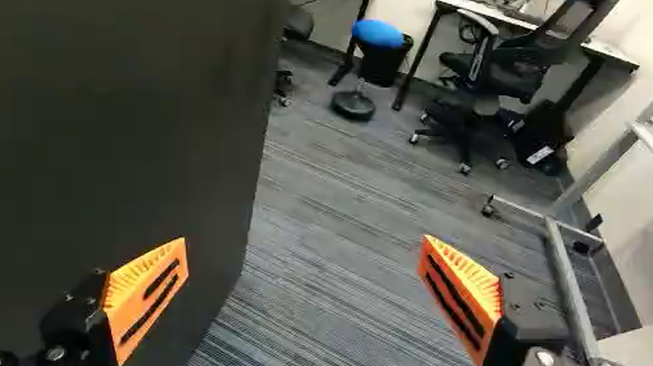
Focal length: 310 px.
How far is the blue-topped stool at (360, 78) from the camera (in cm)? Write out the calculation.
Actual size ≈ 61.2 cm
Endpoints: (343, 114), (388, 23)
Apparent size = √((388 − 343)² + (114 − 23)²) = 102 px
Depth = focal length × actual size ÷ apparent size = 310 × 61.2 ÷ 102 = 186.0 cm
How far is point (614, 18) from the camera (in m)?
2.057
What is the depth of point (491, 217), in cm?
164.4
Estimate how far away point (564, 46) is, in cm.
150.6
